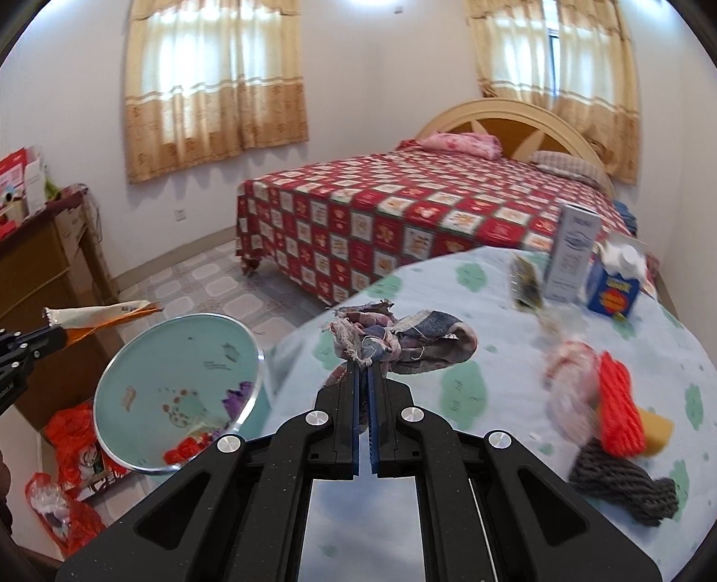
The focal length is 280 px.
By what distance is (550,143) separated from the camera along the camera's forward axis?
1.70m

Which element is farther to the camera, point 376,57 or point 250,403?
point 376,57

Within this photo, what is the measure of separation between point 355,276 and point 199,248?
1.66 meters

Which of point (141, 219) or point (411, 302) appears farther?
point (141, 219)

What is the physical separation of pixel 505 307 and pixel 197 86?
2.22 metres

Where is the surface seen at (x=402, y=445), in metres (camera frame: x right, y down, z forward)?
(0.012, 0.042, 0.068)

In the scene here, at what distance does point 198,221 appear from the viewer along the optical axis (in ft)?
6.25

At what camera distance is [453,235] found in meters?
0.61

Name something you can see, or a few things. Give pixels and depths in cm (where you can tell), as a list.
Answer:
- dark wrapper (527, 279): 33.4 cm
- cloud-print table cloth (476, 394): 21.5 cm
- white carton (573, 256): 28.6 cm
- frayed patchwork cloth scrap (408, 339): 13.6 cm
- blue carton (612, 293)
- basin (178, 353): 33.6 cm

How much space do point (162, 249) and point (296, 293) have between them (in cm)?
123.1

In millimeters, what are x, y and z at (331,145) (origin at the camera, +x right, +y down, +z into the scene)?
(-261, -1428, 2524)

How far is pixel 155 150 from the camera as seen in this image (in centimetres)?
136.8

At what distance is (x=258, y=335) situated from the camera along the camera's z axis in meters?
1.20

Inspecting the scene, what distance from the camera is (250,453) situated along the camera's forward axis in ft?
0.22

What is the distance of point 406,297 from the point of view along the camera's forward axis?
0.33 m

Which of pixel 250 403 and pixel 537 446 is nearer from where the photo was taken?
pixel 537 446

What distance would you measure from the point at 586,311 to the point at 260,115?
92.76 inches

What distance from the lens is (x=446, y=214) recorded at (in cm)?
63.8
